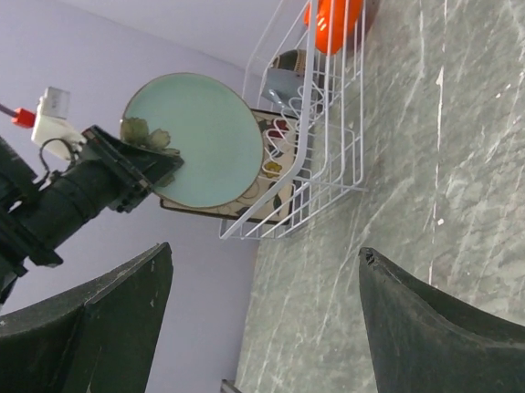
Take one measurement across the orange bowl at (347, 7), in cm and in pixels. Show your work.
True size: about 6.5 cm
Edge pixels: (316, 18), (356, 22)
Size in pixels = sqrt((356 - 316)^2 + (22 - 18)^2) = 40 px
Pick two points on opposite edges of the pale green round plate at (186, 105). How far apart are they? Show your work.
True size: about 19.2 cm
Edge pixels: (171, 74), (225, 204)
Size in pixels = sqrt((225 - 171)^2 + (204 - 74)^2) = 141 px
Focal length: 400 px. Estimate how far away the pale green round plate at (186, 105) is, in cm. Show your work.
Distance = focal length * true size / size in pixels = 400 * 19.2 / 141 = 54.5 cm
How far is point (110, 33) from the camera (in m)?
0.867
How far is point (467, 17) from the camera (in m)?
0.407
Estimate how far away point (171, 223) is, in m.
0.845
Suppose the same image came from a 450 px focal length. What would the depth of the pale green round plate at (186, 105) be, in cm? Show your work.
Distance = focal length * true size / size in pixels = 450 * 19.2 / 141 = 61.3 cm
